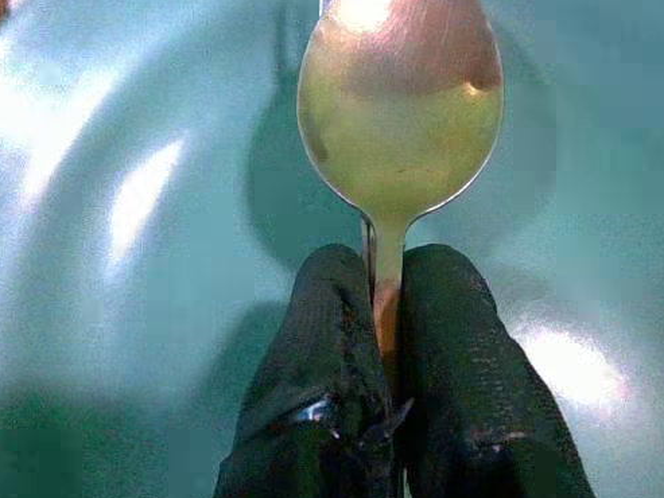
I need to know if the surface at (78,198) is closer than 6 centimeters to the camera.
No
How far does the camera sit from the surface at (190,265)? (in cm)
12.4 centimeters
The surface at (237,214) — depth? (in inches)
5.0 inches
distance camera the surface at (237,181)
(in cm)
12.9 centimeters
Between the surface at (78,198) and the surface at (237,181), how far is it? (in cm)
3.5 centimeters
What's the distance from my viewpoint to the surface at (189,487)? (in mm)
110 millimeters
